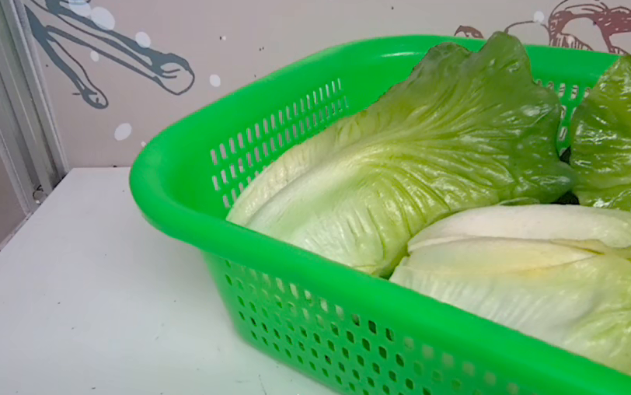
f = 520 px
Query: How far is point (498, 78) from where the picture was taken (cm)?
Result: 26.1 cm
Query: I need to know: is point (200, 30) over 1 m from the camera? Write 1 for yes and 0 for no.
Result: 0
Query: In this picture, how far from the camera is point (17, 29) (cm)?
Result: 45.6 cm
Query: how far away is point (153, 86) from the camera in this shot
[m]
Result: 0.487 m
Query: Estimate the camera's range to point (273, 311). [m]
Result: 0.230 m
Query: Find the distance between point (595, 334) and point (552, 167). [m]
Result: 0.101 m
